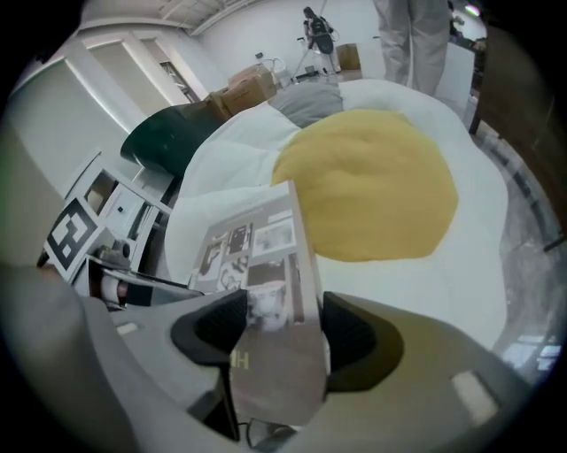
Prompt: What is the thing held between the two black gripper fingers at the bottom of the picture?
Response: It looks like a book or magazine with several black-and-white pictures on its cover.

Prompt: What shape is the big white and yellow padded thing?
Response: It is shaped like a flower, with rounded white petals around a roundish yellow middle.

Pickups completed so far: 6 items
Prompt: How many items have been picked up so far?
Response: So far, 6 items have been picked up.

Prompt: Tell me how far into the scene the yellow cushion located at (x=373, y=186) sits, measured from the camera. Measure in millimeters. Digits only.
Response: 155

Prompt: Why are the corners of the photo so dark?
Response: The camera seems to have a wide fisheye lens, which leaves a dark rounded border around the view.

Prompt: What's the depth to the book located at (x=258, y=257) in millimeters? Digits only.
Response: 116

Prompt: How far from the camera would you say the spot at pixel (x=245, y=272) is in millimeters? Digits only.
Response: 114

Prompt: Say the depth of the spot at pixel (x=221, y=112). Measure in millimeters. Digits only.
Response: 1357

